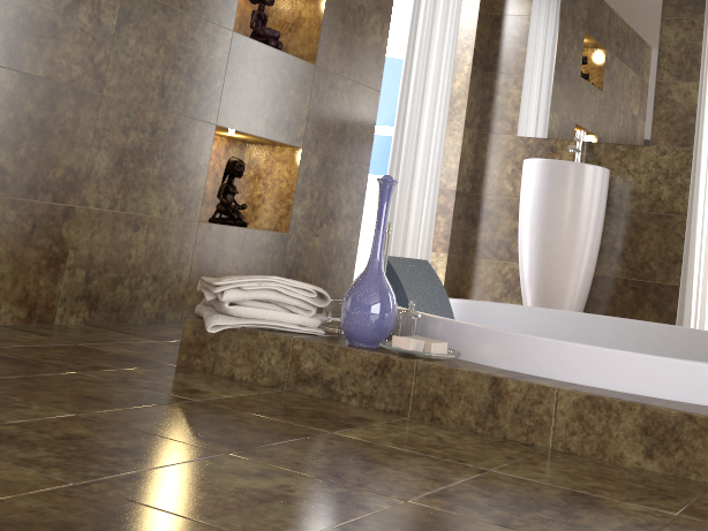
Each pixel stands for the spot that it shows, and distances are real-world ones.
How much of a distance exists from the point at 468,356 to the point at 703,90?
3242 millimetres

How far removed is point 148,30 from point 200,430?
70.9 inches

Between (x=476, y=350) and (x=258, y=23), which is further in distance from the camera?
(x=258, y=23)

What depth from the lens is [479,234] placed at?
5.74m

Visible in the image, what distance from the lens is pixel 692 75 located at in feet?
16.9

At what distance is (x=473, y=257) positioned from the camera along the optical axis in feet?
18.9

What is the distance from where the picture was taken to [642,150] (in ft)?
17.3

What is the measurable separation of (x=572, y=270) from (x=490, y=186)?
33.2 inches

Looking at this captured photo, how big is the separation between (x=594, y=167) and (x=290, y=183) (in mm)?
1717

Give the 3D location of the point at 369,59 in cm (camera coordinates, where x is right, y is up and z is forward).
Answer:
(7, 95, 459)

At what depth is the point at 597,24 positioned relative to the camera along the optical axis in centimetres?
541

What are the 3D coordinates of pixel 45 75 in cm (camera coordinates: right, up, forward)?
(-92, 56, 300)

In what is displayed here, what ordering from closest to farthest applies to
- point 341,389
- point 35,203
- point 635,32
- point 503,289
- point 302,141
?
point 341,389, point 35,203, point 302,141, point 635,32, point 503,289

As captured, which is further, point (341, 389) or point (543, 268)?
point (543, 268)

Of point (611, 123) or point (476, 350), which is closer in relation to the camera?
point (476, 350)

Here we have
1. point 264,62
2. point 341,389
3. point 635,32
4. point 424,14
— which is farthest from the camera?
point 635,32

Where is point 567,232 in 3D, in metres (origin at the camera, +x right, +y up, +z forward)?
(1.08, 0.16, 5.06)

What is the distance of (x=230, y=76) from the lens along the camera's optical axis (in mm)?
3734

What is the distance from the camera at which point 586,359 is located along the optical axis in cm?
228

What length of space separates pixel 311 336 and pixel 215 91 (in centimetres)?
143

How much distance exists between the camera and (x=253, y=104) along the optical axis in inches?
153

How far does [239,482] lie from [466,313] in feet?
7.10

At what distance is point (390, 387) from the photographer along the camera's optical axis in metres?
2.38
